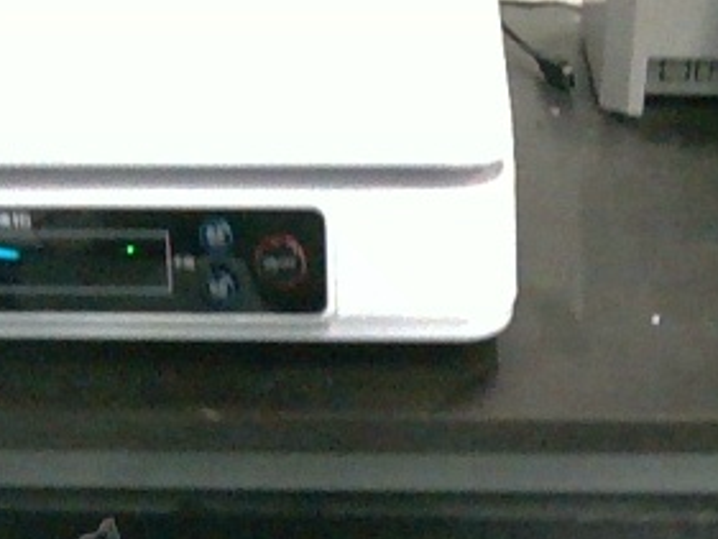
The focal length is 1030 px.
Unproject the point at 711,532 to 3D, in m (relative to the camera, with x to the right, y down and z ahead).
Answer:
(0.123, 0.092, 0.347)

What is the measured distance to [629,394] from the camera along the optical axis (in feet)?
1.139

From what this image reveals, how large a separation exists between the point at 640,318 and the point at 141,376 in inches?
7.41

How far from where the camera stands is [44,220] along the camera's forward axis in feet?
1.111

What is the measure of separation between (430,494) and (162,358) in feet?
0.352

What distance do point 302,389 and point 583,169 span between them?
0.246 m

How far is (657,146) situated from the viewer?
561 millimetres

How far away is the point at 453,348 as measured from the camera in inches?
14.80

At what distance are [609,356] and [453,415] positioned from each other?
0.069 metres

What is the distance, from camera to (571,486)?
0.344 meters

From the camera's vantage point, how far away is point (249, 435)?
34.4 centimetres

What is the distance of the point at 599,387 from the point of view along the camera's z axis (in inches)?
13.89

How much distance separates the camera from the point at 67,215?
33.8 centimetres

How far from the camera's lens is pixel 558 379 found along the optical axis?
35.7cm

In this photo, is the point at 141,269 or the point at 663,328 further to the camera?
the point at 663,328

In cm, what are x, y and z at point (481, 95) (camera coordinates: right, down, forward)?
(4.3, -6.0, 36.3)

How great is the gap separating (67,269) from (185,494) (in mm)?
85

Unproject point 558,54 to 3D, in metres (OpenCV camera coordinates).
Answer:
(0.138, -0.148, 0.714)

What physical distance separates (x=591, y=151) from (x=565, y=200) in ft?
0.226
